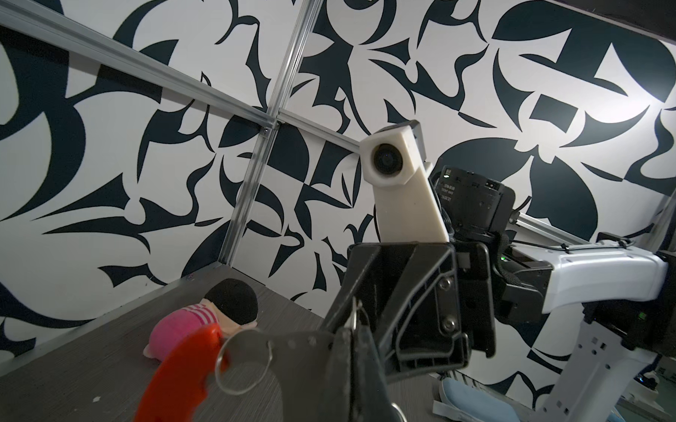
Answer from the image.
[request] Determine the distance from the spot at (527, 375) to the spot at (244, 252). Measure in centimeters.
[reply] It comes to 88.6 cm.
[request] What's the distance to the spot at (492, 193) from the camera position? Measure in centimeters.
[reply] About 20.6 cm from the camera.
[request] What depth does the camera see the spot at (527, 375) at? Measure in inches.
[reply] The camera is 26.8 in from the spot at (527, 375).
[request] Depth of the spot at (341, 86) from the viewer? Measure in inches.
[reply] About 27.7 in.
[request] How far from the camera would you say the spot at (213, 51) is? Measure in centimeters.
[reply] 48.3 cm or so.
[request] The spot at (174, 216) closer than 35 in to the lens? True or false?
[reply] true
